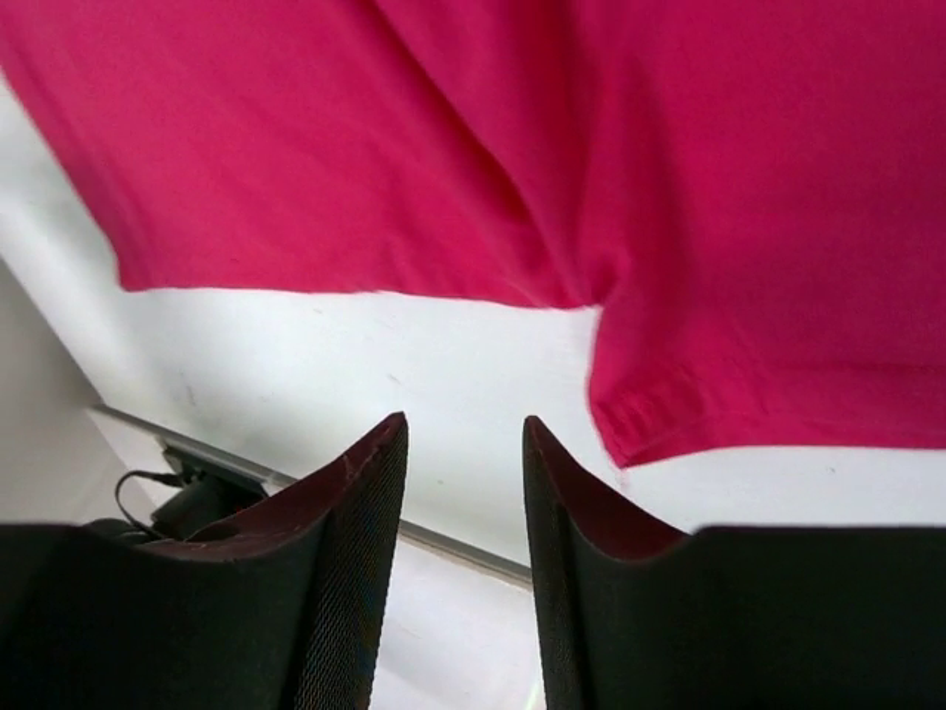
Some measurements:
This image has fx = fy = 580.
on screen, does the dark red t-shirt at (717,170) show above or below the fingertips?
above
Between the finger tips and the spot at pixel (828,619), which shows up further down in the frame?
the spot at pixel (828,619)
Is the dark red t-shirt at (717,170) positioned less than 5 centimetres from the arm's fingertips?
no
